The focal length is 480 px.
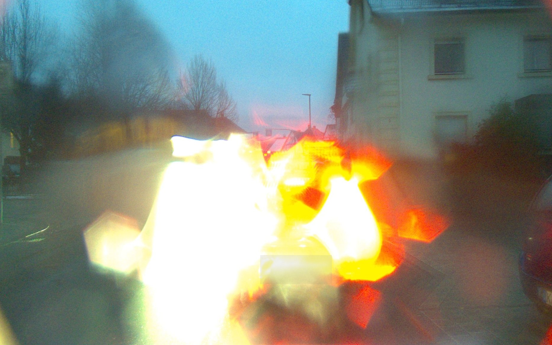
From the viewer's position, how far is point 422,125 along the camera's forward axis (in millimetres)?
17006

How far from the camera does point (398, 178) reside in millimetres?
17057

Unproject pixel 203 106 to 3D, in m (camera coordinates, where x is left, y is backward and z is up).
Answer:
(6.79, -45.28, 5.92)

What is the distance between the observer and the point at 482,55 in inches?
666

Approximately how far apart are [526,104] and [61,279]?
1405 cm

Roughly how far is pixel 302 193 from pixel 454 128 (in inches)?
526

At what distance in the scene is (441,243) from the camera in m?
9.11

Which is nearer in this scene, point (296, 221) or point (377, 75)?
point (296, 221)

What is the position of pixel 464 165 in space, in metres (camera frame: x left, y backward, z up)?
(-5.95, -15.15, 0.21)

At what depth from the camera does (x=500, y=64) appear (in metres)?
16.8

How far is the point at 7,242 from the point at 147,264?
4182mm

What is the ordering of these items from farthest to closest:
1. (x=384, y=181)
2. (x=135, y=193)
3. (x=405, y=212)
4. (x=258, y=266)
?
(x=135, y=193), (x=384, y=181), (x=405, y=212), (x=258, y=266)

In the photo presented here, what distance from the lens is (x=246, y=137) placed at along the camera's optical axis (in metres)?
72.8

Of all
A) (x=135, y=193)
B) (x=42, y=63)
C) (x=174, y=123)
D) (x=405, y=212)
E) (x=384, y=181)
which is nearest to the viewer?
(x=42, y=63)

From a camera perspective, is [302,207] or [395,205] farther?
[395,205]

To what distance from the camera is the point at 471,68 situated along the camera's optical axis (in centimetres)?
1689

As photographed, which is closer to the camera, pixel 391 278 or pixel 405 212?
pixel 405 212

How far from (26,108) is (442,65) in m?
13.6

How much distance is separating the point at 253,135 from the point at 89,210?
54.4 m

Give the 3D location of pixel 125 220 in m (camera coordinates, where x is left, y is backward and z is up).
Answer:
(4.32, -13.82, -1.31)

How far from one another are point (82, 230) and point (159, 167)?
102 ft

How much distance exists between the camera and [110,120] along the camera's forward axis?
2820 cm

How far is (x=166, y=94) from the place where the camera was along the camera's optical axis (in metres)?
28.6
